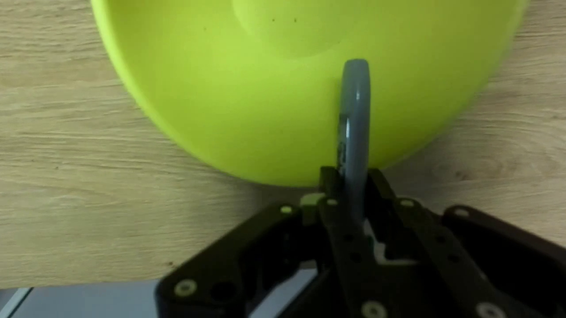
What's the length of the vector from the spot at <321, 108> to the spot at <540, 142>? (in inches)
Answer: 7 inches
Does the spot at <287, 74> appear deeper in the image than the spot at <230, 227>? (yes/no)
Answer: no
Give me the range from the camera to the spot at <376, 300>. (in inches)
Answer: 3 inches
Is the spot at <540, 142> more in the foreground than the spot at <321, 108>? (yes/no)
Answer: no
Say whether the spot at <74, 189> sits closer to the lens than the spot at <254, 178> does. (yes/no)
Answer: no
